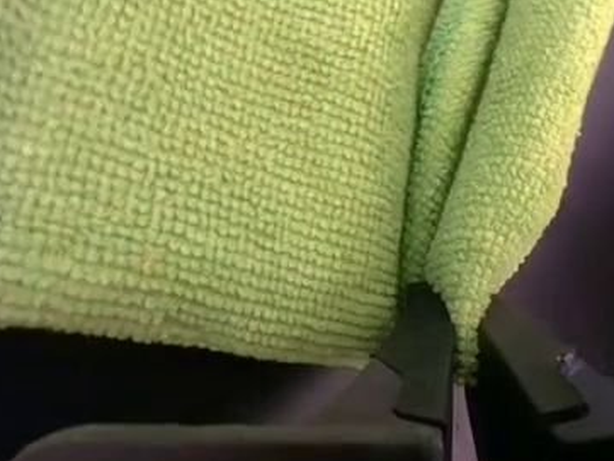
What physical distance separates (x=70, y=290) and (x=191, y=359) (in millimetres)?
27

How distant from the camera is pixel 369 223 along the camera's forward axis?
0.109m

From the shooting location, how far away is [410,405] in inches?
2.40

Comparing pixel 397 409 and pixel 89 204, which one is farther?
pixel 89 204

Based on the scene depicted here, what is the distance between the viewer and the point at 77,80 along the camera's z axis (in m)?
0.087

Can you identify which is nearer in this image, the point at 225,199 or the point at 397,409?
the point at 397,409

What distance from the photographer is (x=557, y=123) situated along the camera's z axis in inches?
3.97

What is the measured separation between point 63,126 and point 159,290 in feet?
0.090

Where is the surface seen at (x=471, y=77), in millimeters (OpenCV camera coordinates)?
(35, -33, 114)

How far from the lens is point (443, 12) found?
0.119 meters

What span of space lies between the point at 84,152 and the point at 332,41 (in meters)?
0.049

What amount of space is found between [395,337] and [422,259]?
0.033 metres

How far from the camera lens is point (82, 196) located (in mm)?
87

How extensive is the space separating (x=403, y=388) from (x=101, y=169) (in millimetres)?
55

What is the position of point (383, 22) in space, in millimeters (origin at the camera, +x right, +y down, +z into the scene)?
(16, -42, 111)

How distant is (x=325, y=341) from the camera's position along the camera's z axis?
10.4 centimetres

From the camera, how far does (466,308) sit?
89 mm

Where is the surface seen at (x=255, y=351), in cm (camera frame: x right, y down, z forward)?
(-0.8, 2.1, 9.9)

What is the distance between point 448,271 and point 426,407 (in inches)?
1.55

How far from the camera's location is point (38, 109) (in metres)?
0.084

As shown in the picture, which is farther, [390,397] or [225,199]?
[225,199]
